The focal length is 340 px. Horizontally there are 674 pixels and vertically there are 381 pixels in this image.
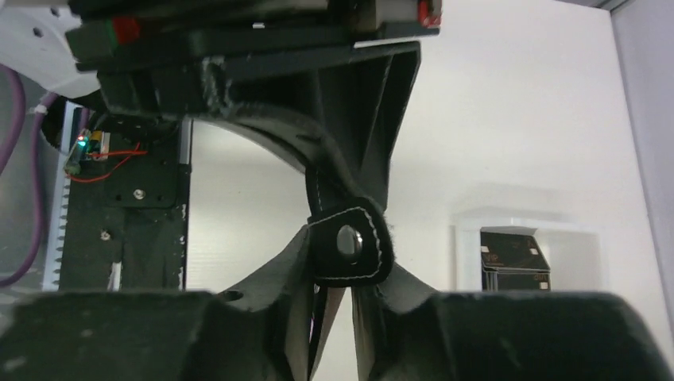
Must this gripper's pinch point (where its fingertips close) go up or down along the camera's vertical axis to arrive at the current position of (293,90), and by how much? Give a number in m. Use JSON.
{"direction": "up", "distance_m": 0.045}

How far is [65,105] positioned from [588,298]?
0.475 m

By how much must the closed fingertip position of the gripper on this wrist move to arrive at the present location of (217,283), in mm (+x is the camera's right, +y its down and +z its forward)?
(-128, 85, 227)

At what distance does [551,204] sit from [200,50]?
0.568m

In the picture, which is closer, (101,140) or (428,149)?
(101,140)

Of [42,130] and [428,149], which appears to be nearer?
[42,130]

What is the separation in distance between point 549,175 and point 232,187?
1.519ft

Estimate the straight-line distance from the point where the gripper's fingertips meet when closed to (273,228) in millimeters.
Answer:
264

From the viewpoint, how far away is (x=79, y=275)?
0.341m

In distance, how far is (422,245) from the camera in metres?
0.445

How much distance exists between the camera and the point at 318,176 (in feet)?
0.436

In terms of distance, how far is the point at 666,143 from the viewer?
0.561 m

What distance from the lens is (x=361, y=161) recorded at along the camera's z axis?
13.9cm

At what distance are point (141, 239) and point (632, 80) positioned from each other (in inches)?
32.00

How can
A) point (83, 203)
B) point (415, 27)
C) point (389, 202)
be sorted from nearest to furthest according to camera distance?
point (415, 27)
point (83, 203)
point (389, 202)

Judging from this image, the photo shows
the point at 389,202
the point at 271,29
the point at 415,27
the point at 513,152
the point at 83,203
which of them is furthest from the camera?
the point at 513,152

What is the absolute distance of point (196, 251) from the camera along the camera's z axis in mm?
377

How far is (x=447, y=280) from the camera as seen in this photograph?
1.461 feet

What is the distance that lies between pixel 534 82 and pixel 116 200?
609 mm

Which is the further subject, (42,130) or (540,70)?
(540,70)

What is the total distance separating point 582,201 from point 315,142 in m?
0.573

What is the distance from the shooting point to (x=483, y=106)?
511mm

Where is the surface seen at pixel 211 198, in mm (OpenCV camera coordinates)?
(-141, 7, 391)

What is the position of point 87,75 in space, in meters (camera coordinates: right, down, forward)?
(-0.169, -0.079, 0.232)

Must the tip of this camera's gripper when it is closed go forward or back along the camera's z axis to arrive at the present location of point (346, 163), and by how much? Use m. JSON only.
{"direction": "back", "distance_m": 0.023}

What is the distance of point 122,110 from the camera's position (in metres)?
0.089

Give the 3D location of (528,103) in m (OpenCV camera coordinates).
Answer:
(0.304, -0.139, 0.535)
